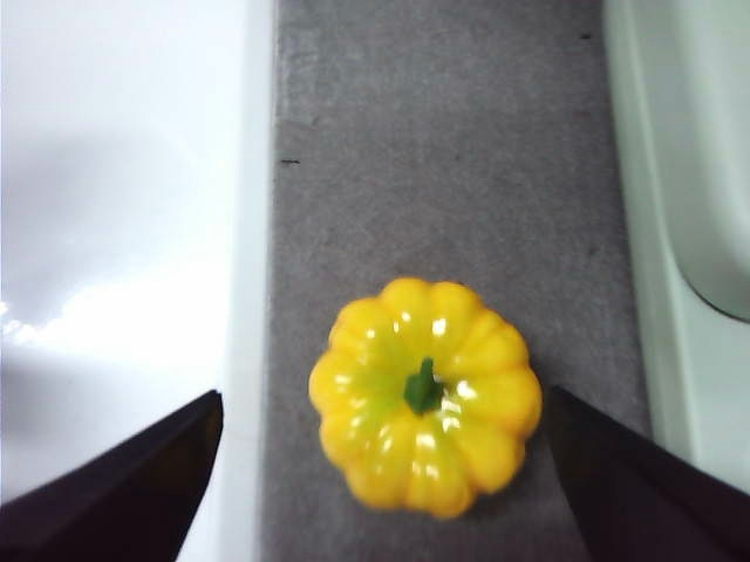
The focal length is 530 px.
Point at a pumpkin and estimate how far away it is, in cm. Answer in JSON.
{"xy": [424, 392], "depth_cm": 16.5}
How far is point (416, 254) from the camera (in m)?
0.23
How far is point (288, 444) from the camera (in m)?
0.21
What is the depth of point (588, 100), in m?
0.25
